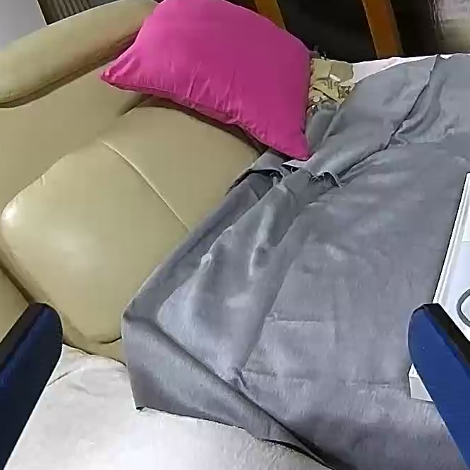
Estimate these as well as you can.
Prompt: Laying a cloth over one half of the frame, left or right, which half leaves the part of the white tray located at (469,263) uncovered?
1: right
2: left
Response: 2: left

Prompt: As a diptych made by cutting this image in two, which panel shows the part of the white tray located at (469,263), right or left?
1: right
2: left
Response: 1: right

